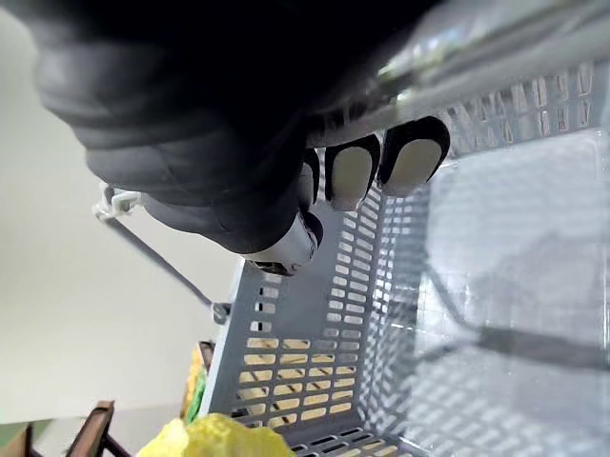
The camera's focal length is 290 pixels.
I'd like the distance from the camera to pixel (x=423, y=260). I need it in m. Answer: 0.30 meters
Checking: how far is pixel (x=596, y=102) from my camera right now? I need it in m. Answer: 0.20 meters
what is distance between pixel (x=311, y=395) and pixel (x=596, y=102)
I need it in m. Answer: 0.32 meters
How far away does pixel (x=293, y=260) sit from the point where this was shot? I need it in m. Answer: 0.11 meters
